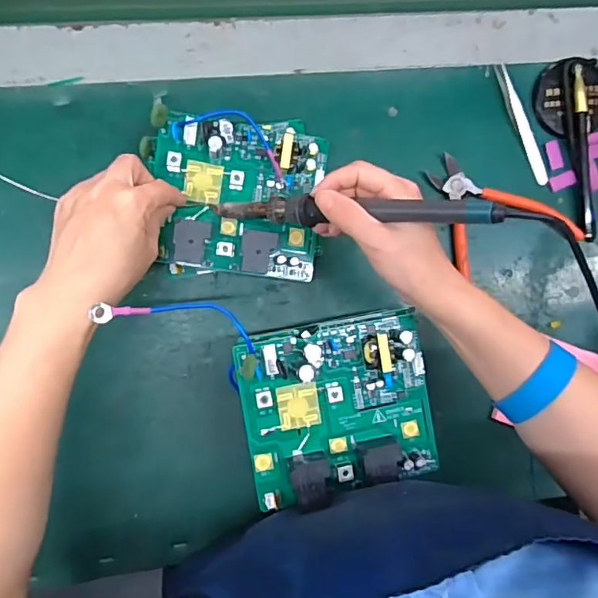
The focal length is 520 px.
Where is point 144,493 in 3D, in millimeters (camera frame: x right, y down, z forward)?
(-125, 157, 419)

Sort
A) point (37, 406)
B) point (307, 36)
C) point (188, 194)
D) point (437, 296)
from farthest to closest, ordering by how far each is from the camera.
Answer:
1. point (307, 36)
2. point (188, 194)
3. point (437, 296)
4. point (37, 406)

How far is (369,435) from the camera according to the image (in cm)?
36.8

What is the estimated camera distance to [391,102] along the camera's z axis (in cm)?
44.7

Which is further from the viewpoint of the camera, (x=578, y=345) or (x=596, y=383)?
(x=578, y=345)

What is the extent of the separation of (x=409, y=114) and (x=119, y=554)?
17.21 inches

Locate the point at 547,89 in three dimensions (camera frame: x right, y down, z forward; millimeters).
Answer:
(220, -186, 459)

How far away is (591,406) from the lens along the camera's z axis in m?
0.314

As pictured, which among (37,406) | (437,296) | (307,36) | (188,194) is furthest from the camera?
(307,36)

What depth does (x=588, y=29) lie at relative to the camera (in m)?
0.473

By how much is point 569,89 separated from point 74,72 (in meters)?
0.421

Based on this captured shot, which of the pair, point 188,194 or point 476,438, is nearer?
point 188,194

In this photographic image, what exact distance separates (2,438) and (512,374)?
30.1cm

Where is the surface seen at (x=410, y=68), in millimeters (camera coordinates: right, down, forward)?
(97, -200, 450)

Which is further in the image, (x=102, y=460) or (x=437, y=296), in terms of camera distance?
(x=102, y=460)

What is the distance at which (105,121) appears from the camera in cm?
41.8

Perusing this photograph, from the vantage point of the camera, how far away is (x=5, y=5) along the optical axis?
18.33 inches

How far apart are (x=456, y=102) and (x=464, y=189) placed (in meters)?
0.078

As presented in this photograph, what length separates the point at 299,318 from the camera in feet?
1.443

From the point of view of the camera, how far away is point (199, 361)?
430 mm

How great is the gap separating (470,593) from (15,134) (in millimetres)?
429

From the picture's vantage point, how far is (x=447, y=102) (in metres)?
0.454

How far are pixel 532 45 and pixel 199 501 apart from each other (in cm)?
49.8
